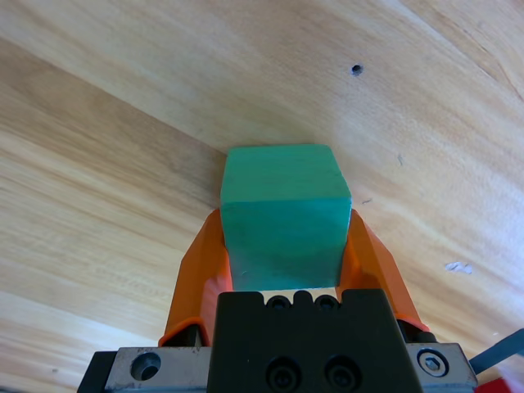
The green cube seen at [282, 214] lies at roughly 10.2cm from the camera.
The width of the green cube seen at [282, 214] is 4.1cm.
